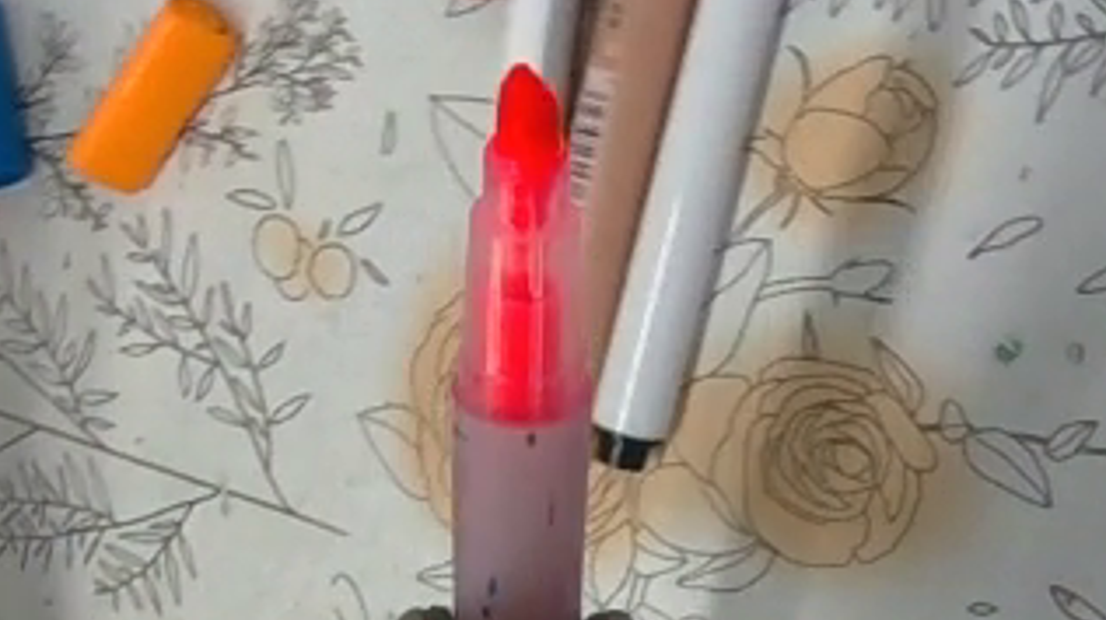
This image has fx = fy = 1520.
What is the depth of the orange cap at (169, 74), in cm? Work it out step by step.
Physical size ≈ 3.2 cm
Opposite edges: (96, 185), (214, 7)
Apparent size = √((214 − 96)² + (185 − 7)²) = 214 px
Distance from the camera = focal length × physical size ÷ apparent size = 1520 × 3.2 ÷ 214 = 22.7 cm
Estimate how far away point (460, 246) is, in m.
0.209
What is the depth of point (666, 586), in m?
0.200
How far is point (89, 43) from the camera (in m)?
0.238
